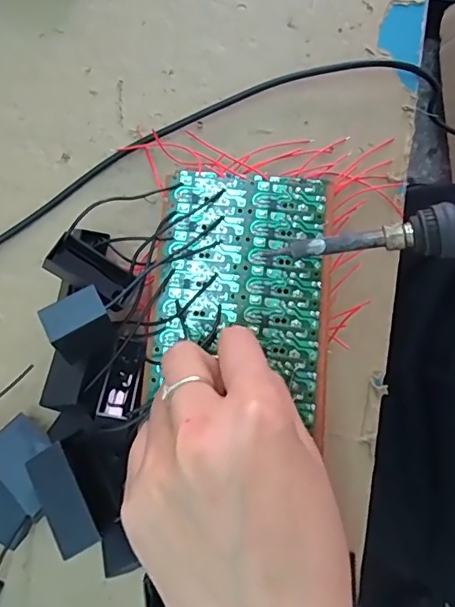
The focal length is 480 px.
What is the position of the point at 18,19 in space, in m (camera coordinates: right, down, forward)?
(-0.148, -0.199, 0.302)

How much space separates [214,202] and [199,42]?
12.5cm

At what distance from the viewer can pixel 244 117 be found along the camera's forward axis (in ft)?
0.99

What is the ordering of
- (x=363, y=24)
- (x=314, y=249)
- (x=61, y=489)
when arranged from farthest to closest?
(x=363, y=24), (x=61, y=489), (x=314, y=249)

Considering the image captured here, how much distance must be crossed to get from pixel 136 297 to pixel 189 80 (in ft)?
0.49

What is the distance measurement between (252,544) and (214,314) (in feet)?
0.39

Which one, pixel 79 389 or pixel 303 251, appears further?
pixel 79 389

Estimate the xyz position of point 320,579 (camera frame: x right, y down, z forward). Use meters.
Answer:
(0.031, 0.086, 0.187)

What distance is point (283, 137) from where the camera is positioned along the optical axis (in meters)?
0.30

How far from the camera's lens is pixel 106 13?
0.30 meters

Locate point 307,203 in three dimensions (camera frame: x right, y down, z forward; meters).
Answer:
(0.046, -0.059, 0.267)

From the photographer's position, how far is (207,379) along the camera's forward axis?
0.21 metres

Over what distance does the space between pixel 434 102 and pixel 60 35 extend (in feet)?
3.19

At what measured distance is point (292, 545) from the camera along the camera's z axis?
7.15 inches

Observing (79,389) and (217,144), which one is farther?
(217,144)

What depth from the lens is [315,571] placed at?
185 millimetres

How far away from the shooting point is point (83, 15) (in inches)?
11.78

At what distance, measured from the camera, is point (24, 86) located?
30.6 centimetres

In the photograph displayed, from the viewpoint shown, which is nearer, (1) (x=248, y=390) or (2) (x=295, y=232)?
(1) (x=248, y=390)

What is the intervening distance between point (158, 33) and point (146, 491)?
0.27m

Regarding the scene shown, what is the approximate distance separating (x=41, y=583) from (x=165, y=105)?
29.3 centimetres

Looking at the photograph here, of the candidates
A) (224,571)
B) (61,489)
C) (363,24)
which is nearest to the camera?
(224,571)

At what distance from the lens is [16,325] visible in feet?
1.03
